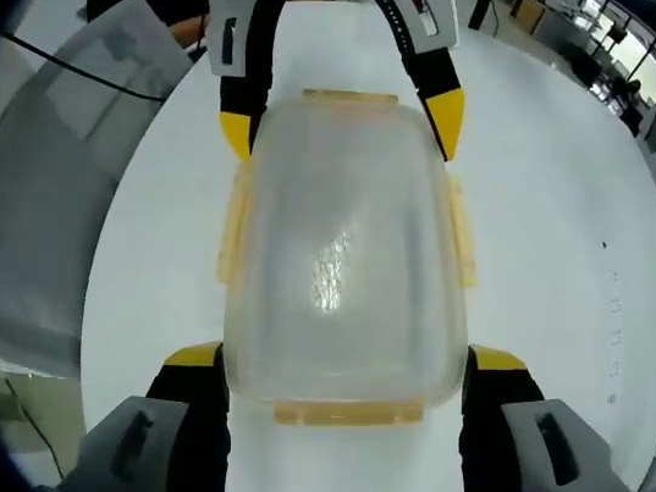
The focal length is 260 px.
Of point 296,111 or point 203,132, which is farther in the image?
point 203,132

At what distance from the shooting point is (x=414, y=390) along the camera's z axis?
0.098m

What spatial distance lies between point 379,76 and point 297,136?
0.624ft

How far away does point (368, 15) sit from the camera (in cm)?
33.1

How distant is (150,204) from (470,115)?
1.156 feet

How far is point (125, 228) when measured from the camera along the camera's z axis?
18.9 centimetres

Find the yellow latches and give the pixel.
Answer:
(231, 231)

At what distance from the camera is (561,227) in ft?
0.643

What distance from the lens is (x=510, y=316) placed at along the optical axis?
0.169 metres

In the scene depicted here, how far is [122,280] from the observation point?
0.570 ft

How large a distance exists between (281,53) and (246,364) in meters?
0.354

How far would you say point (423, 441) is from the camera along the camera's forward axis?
14.0cm

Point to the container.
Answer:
(343, 274)

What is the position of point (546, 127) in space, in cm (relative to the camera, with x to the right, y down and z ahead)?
(32.2, -17.3, 24.9)

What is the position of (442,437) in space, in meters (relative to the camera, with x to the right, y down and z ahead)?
(0.083, 0.146, 0.140)

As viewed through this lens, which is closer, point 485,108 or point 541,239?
point 541,239

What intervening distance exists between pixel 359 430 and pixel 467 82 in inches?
16.09

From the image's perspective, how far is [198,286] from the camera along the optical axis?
17.6 cm

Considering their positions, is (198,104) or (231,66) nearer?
(231,66)
